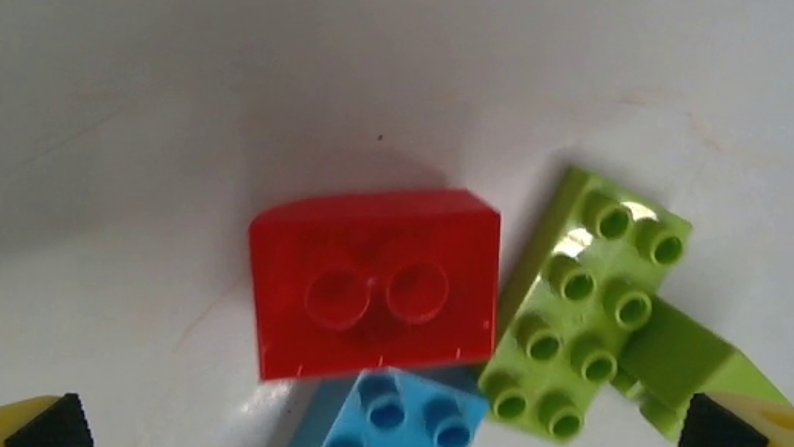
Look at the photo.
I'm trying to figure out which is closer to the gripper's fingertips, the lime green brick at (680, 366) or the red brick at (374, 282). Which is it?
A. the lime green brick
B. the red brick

B.

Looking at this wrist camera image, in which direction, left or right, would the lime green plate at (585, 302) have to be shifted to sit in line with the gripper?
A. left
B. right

A.

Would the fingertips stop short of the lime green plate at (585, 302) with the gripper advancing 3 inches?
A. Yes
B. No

B.

